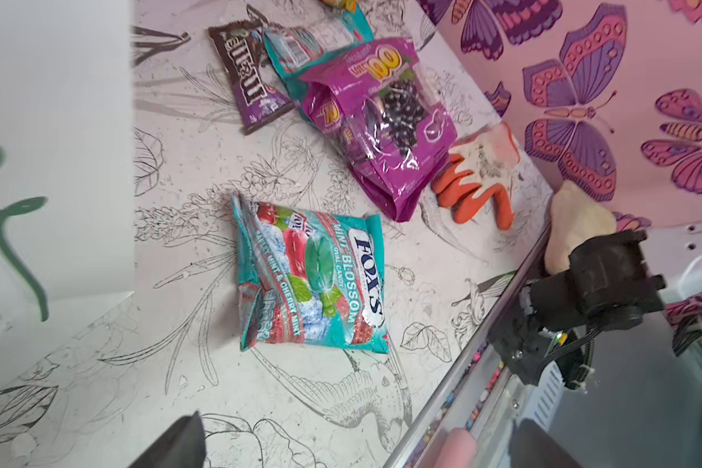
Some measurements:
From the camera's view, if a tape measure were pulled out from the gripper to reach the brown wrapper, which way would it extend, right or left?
Left.

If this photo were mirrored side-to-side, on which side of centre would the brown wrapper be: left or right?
Right.

